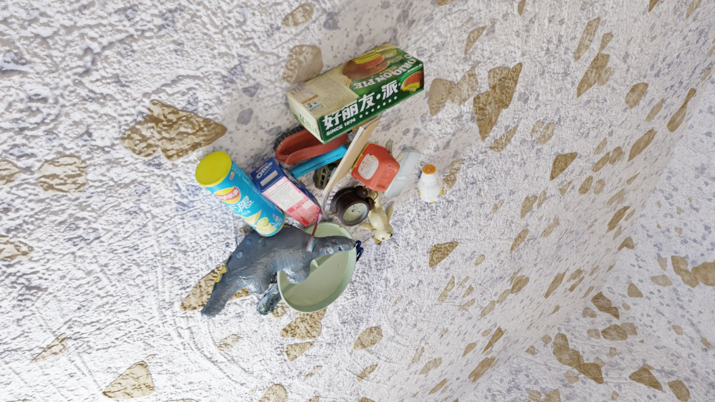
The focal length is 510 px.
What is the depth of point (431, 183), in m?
1.30
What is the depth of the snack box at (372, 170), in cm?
115.0
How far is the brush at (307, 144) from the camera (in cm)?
99.2
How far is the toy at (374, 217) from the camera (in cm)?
127.8
